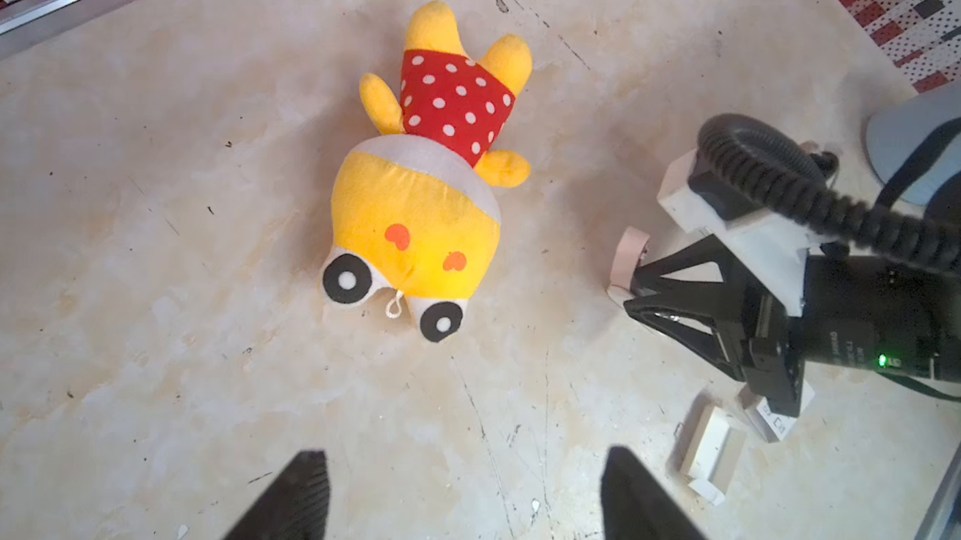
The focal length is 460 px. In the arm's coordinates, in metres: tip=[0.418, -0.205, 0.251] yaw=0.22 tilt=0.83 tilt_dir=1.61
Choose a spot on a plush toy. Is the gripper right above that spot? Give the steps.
Plush toy: at (414, 208)
Going straight down, the gripper lands at: (389, 418)
Offset right in the image ≈ 0.005 m
Offset up in the image ≈ 0.113 m
Image right, in the arm's axes = (cos(yaw), sin(yaw)) = (cos(0.22), sin(0.22)) = (0.976, 0.218)
Image up, in the arm's axes = (-sin(yaw), cos(yaw)) = (-0.218, 0.976)
Move = offset right × image right + offset up × image up = 0.005 × (0.976, 0.218) + 0.113 × (-0.218, 0.976) = (-0.020, 0.111) m
New position = tip + move = (0.418, -0.205) + (-0.020, 0.111) = (0.398, -0.094) m
Distance to move = √((-0.020)² + 0.111²) = 0.113 m
Lined up (within 0.02 m)? 0.113 ≥ 0.02, so no
